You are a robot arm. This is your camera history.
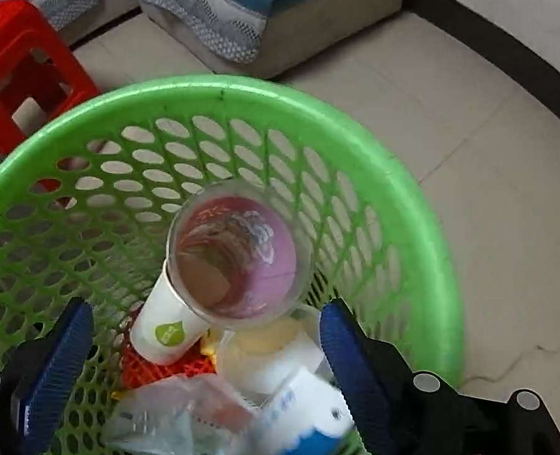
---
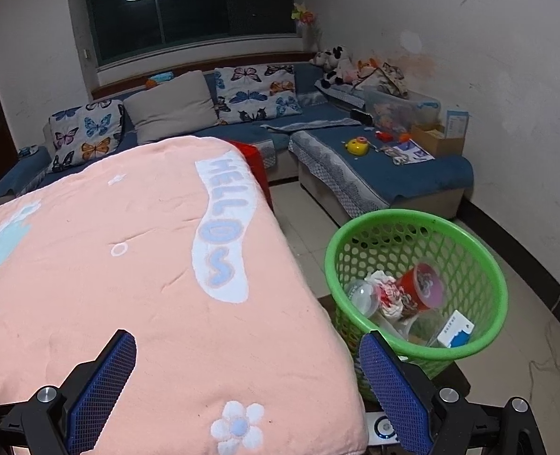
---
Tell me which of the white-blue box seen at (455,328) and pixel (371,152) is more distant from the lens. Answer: pixel (371,152)
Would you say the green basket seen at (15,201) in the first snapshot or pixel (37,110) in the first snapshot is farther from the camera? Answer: pixel (37,110) in the first snapshot
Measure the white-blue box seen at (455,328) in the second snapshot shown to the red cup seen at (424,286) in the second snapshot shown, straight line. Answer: 4.1 inches
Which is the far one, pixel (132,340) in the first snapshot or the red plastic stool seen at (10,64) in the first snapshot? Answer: the red plastic stool seen at (10,64) in the first snapshot
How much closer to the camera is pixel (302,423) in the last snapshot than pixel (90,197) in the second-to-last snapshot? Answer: 2.4 inches
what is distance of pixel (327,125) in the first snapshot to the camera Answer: 7.4 inches
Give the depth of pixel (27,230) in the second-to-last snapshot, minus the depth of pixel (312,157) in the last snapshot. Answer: -48.8 inches
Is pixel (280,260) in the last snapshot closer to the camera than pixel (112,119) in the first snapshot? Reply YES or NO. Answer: NO
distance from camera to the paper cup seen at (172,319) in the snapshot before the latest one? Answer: 11.4 inches
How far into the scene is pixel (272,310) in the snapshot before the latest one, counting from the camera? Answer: 9.9 inches
